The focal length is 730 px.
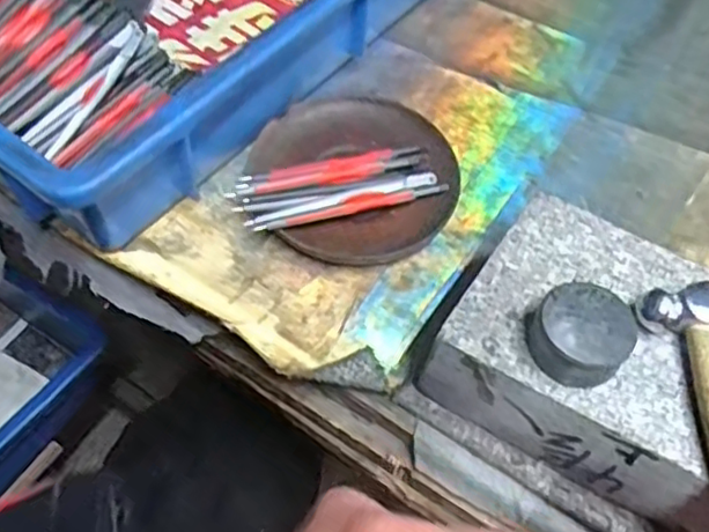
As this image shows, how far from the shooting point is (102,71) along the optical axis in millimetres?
398

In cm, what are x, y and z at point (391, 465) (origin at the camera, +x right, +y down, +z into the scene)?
(1.8, 9.6, 35.1)

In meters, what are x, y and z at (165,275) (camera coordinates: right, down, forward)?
(-0.097, 0.005, 0.373)

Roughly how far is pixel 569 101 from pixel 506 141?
0.06 metres

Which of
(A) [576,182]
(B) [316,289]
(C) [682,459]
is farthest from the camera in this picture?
(A) [576,182]

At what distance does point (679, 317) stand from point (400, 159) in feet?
0.58

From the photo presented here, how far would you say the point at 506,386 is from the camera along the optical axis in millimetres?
298

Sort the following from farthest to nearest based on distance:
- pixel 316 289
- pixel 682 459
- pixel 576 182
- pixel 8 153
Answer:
pixel 576 182
pixel 316 289
pixel 8 153
pixel 682 459

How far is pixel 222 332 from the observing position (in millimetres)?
377

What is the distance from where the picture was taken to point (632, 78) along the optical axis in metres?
0.47

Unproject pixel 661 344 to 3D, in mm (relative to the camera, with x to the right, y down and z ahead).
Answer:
(127, 32, 302)

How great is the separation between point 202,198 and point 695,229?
0.909ft

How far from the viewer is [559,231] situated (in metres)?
0.33

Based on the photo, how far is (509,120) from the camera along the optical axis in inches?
17.41

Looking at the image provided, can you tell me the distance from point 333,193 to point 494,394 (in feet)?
0.47

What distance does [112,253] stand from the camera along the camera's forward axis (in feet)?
1.24

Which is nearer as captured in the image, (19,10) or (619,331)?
(619,331)

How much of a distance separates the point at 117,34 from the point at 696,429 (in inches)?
13.72

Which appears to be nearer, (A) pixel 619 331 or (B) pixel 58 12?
(A) pixel 619 331

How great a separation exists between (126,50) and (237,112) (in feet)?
0.24

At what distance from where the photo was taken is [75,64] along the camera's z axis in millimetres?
396

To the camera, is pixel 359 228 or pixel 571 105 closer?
pixel 359 228

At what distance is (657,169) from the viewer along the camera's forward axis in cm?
43.4
